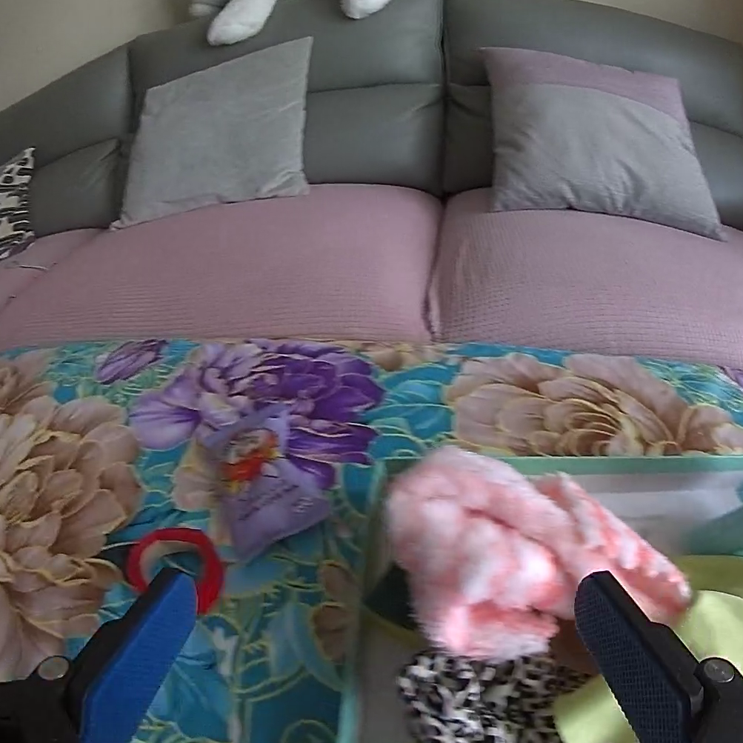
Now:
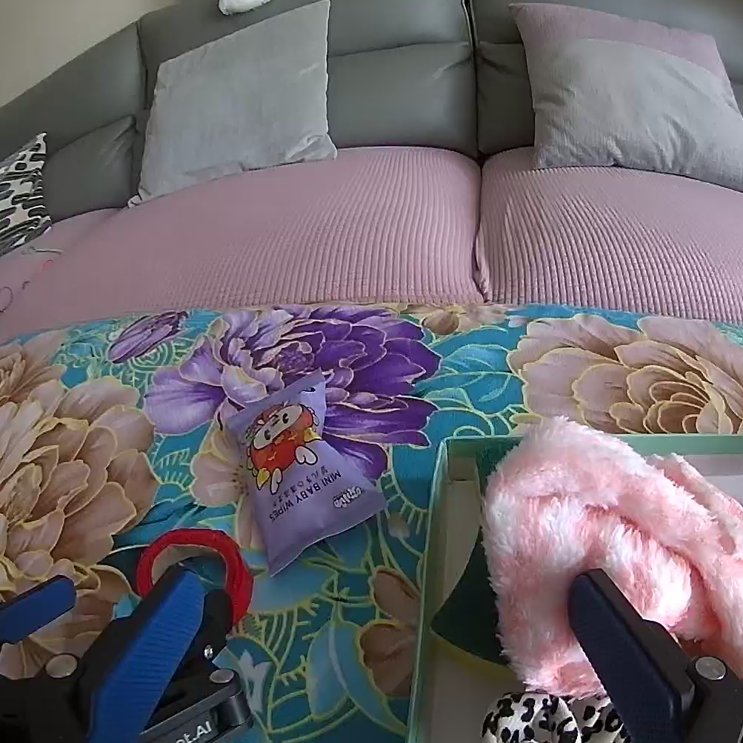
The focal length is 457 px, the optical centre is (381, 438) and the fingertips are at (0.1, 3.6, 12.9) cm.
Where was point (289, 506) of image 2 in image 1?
[255, 510]
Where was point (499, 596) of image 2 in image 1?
[406, 571]
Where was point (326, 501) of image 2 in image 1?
[286, 507]
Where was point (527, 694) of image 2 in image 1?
[432, 650]
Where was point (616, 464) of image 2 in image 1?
[483, 475]
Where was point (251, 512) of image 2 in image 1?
[224, 516]
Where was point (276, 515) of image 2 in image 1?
[245, 518]
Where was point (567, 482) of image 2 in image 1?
[447, 490]
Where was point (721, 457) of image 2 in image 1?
[623, 476]
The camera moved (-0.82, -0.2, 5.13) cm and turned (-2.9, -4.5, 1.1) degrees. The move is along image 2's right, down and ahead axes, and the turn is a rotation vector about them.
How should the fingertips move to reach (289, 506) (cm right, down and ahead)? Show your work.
Match in image 1: (255, 510)
Lens distortion: too large to triangulate
Depth ≈ 20.7 cm
Right of the camera = (x − centre x) × depth ÷ focal length = (289 − 381) × 20.7 ÷ 457 = -4.2 cm
Down from the camera = (y − centre y) × depth ÷ focal length = (506 − 438) × 20.7 ÷ 457 = 3.1 cm
Offset = (right, down, depth) − fingertips = (-4.2, 3.1, 20.7) − (0.1, 3.6, 12.9) = (-4.3, -0.5, 7.8) cm
Between the fingers? no
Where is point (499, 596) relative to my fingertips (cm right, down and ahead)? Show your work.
Match in image 1: (406, 571)
Lens distortion: too large to triangulate
Depth ≈ 11.3 cm
Right of the camera ≈ 3.1 cm
Down from the camera ≈ 4.2 cm
Offset = (right, down, depth) − fingertips = (3.1, 4.2, 11.3) − (0.1, 3.6, 12.9) = (3.0, 0.6, -1.6) cm
Between the fingers? maybe
